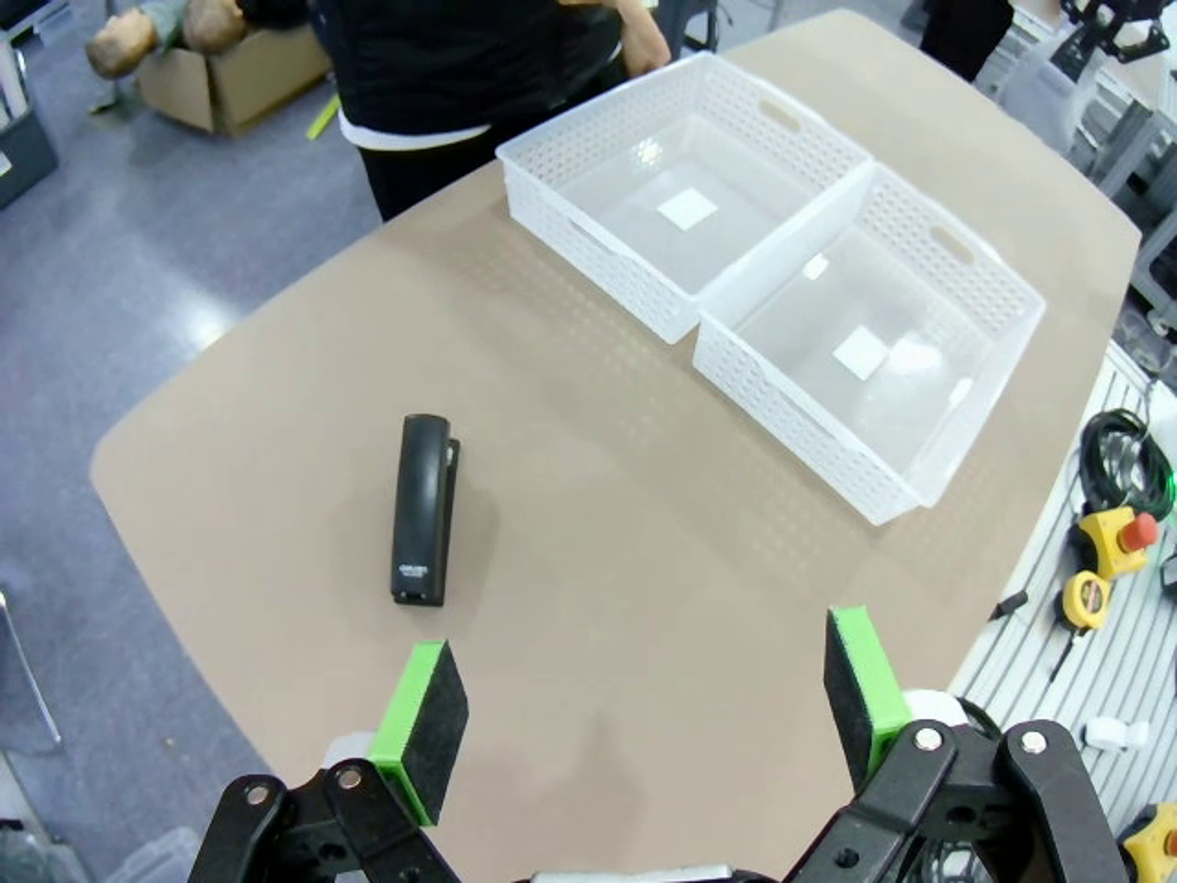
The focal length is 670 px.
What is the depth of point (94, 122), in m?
1.926
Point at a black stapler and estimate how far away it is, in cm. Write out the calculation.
Position in the image: (427, 477)
Endpoints: (414, 604), (433, 416)
Size in pixels = √((433 − 414)² + (604 − 416)²) = 189 px
Physical size ≈ 11.8 cm
Depth = focal length × physical size ÷ size in pixels = 670 × 11.8 ÷ 189 = 41.8 cm
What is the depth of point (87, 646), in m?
1.173
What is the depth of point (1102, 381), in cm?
75.2
